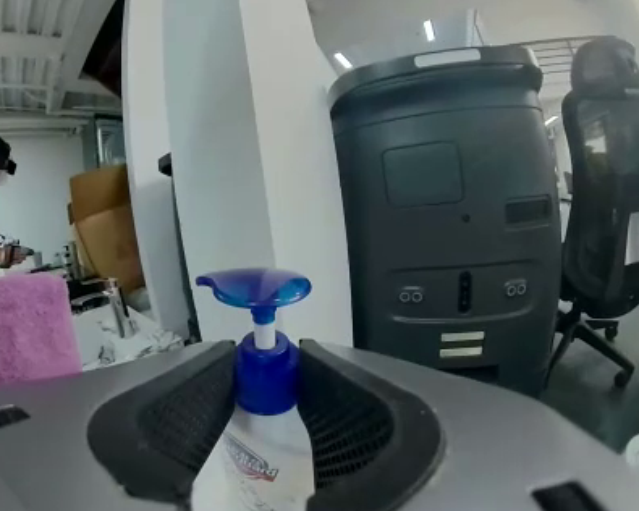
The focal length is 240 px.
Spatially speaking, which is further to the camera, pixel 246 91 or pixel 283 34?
pixel 283 34

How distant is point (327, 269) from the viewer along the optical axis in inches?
17.05

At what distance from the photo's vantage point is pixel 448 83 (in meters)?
0.398

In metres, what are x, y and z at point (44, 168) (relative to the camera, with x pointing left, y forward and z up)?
(3.472, 1.776, 1.013)

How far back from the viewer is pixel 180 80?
296 millimetres

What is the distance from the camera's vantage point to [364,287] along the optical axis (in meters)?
0.577

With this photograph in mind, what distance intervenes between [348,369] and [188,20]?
0.505 meters

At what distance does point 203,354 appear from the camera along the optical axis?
0.088 metres

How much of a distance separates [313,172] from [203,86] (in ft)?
0.717

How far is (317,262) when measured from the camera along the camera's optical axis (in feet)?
1.314

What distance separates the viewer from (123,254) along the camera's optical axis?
1030mm

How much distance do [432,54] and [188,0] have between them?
1.471 feet

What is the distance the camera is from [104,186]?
2.814 feet

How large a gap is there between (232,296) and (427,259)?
49.5 centimetres

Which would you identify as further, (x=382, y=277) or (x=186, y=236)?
(x=382, y=277)

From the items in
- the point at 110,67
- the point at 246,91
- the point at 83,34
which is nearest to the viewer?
the point at 246,91

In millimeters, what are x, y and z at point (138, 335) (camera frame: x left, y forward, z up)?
(488, 557, -243)

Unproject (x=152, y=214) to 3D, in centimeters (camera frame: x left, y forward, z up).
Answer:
(78.3, 97.3, 18.1)

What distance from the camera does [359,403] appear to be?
7.6 cm

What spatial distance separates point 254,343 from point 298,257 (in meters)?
0.247

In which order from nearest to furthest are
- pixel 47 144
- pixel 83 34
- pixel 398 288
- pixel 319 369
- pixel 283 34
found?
pixel 319 369, pixel 283 34, pixel 398 288, pixel 83 34, pixel 47 144

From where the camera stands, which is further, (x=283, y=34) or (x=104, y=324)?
(x=104, y=324)

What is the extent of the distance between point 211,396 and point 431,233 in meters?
0.505
